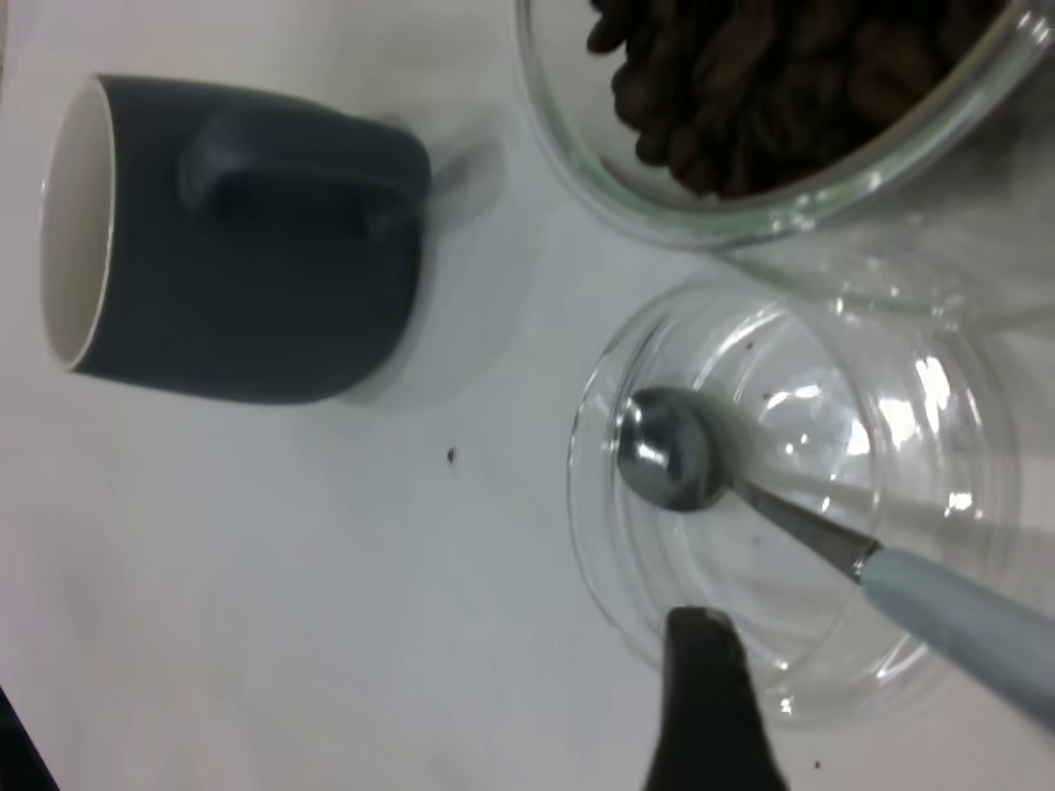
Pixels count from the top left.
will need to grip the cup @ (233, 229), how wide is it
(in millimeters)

Around 111mm

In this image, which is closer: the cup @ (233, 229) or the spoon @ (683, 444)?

The spoon

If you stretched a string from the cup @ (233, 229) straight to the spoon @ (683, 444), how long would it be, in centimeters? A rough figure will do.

Around 13cm

